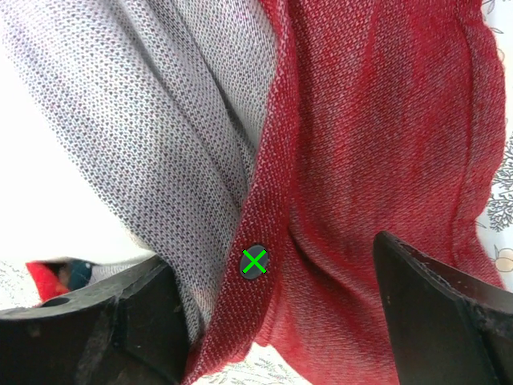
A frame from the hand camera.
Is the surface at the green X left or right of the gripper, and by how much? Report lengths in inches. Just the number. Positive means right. -0.5
